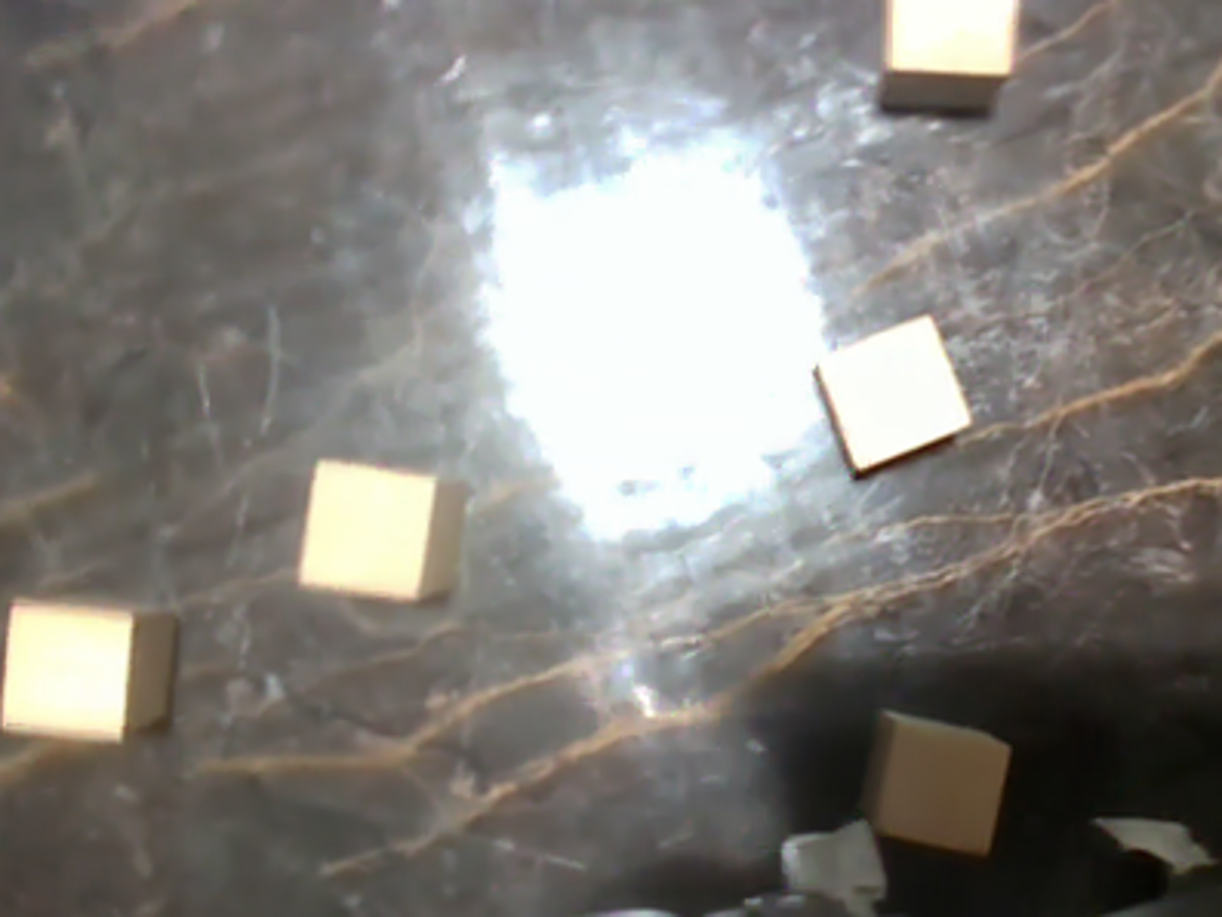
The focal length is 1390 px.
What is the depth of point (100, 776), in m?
0.244
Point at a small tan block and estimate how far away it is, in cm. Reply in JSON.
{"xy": [937, 783], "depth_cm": 22.9}
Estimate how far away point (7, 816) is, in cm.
24.4
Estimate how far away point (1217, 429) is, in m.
0.245
